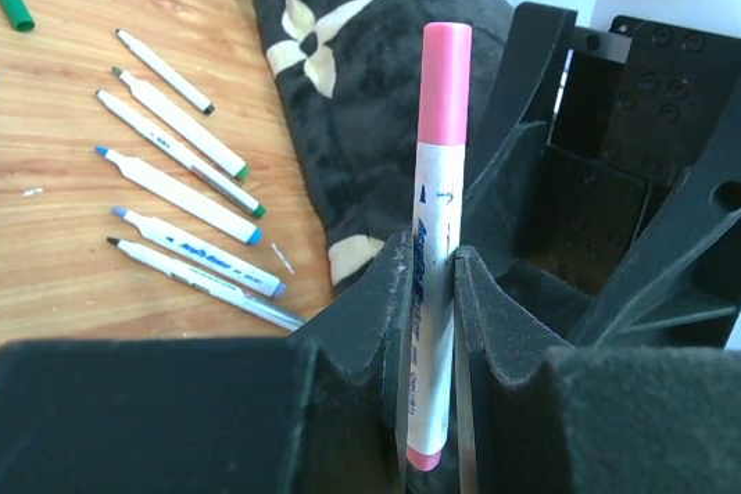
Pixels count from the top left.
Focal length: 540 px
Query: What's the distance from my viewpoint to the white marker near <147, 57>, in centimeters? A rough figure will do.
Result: Roughly 40 cm.
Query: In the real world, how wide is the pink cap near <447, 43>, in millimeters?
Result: The pink cap near <447, 43>: about 12 mm.
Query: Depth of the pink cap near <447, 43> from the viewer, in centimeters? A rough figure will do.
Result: Depth: 13 cm.
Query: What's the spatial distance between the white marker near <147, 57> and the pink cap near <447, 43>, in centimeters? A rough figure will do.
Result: Estimated: 35 cm.
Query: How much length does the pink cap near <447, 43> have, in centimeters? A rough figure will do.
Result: It's 3 cm long.
